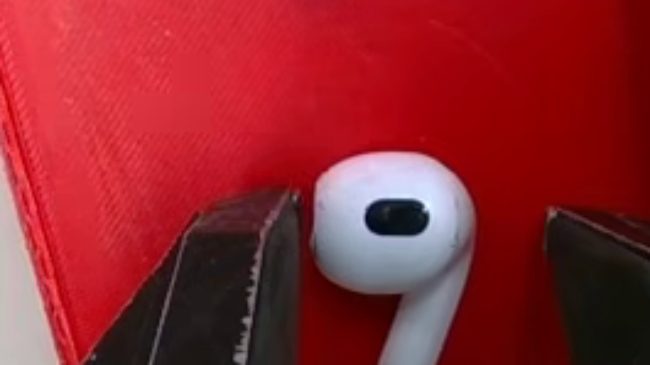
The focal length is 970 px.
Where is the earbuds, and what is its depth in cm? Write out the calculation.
Position in the image: (398, 241)
Opposite edges: (337, 286), (464, 286)
Size in the image = 464 - 337 = 127 px
Actual size ~ 1.4 cm
Depth = focal length * actual size / size in the image = 970 * 1.4 / 127 = 10.7 cm
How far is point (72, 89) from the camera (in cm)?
10.3
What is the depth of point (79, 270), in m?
0.107
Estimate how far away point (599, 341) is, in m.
0.088
